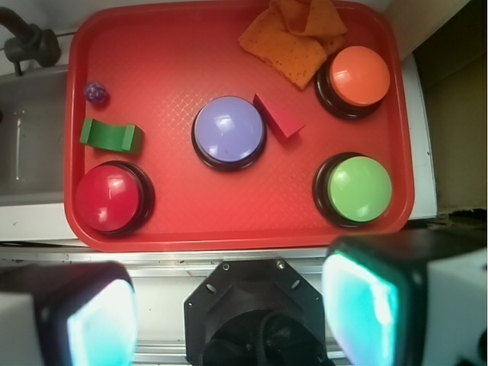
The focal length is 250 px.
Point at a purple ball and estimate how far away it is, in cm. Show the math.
Pixel: (95, 91)
Edge pixels: (84, 93), (107, 93)
Size in pixels = 107 − 84 = 23 px
True size ≈ 2.6 cm
Depth = focal length × true size / size in pixels = 250 × 2.6 / 23 = 28.3 cm
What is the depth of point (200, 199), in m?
0.293
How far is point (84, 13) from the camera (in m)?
0.291
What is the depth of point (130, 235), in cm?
28.9
